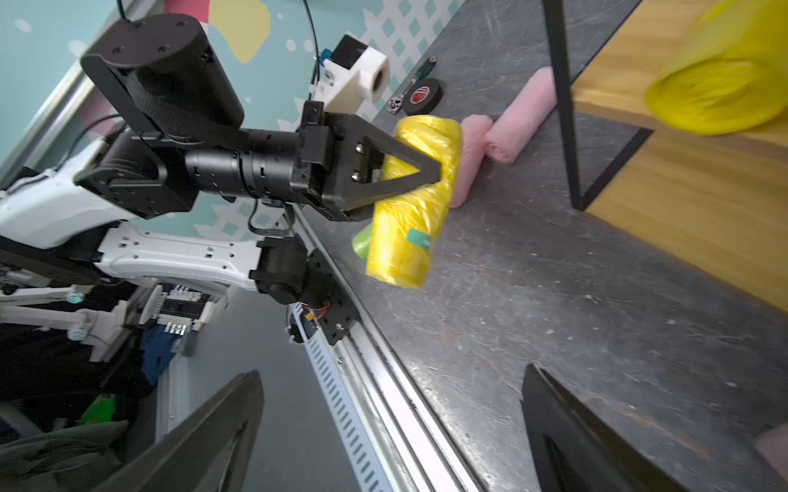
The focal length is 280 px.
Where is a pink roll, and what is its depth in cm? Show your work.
Position in the image: (515, 127)
Edges: (510, 104), (538, 126)
Size in the image = √((538 − 510)² + (126 − 104)²) = 36 px
Actual size ≈ 5.2 cm
Depth = focal length × actual size ÷ size in the image = 280 × 5.2 ÷ 36 = 40.4 cm
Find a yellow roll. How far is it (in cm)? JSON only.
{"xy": [696, 91], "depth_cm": 14.5}
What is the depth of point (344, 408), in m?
0.410
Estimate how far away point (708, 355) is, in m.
0.239
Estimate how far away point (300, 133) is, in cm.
19.4
